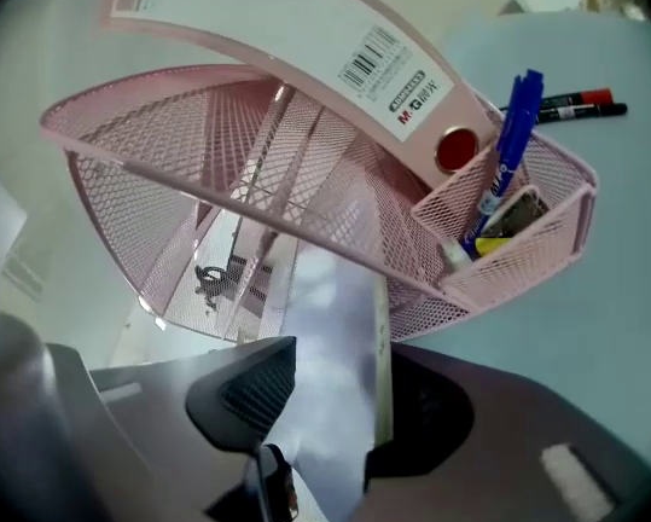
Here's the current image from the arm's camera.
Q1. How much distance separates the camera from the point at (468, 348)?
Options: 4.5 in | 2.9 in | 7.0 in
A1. 4.5 in

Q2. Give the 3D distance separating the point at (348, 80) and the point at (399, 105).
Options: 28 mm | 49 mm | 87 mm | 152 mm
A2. 28 mm

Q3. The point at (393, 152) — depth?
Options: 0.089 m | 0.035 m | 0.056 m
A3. 0.089 m

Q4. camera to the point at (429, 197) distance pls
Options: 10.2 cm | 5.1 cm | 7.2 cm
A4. 10.2 cm

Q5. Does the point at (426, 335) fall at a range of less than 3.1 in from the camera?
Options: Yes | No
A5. No

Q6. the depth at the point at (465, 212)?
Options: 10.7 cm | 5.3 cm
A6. 10.7 cm

